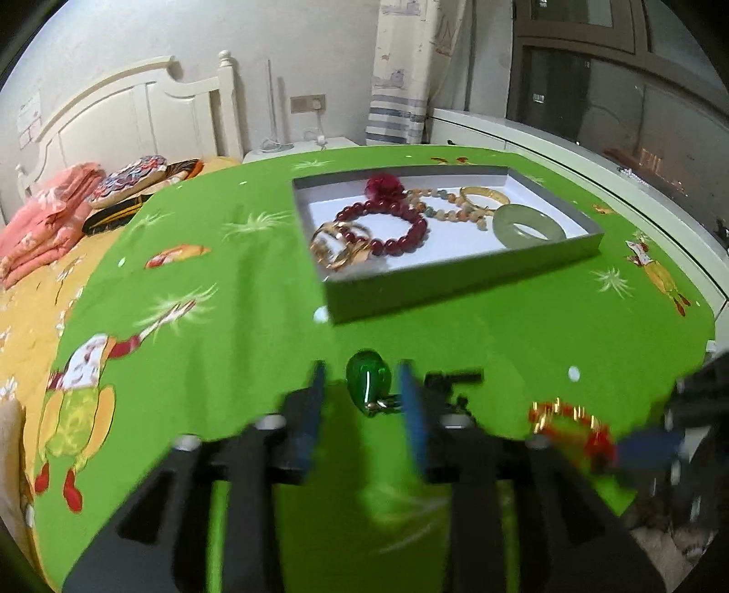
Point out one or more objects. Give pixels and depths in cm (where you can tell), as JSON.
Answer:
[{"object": "black cord", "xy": [451, 379]}, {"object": "grey tray", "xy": [454, 289], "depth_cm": 17.9}, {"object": "green teardrop pendant", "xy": [367, 381], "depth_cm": 13.0}, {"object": "jade bangle", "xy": [529, 226]}, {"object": "pale bead strand", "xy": [451, 205]}, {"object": "dark red bead bracelet", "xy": [387, 228]}]

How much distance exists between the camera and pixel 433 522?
86mm

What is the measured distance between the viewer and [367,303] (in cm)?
16.1

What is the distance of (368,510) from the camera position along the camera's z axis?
3.62 inches

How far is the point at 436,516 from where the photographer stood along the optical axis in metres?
0.088

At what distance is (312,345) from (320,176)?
0.616ft

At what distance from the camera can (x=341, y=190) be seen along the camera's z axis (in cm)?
28.0

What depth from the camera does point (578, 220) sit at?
241 millimetres

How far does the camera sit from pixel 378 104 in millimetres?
983

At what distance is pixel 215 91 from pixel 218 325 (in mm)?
1356

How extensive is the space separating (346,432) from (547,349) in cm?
13.1

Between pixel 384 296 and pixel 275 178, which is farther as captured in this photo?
pixel 275 178

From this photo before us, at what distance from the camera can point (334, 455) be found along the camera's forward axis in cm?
11.0

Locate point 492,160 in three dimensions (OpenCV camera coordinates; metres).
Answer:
(0.252, -0.271, 0.459)

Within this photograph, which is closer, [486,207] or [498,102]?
[486,207]

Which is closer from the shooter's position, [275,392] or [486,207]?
[275,392]

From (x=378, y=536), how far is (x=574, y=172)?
66.7cm

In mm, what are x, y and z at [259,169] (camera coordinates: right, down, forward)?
(-168, -209, 396)
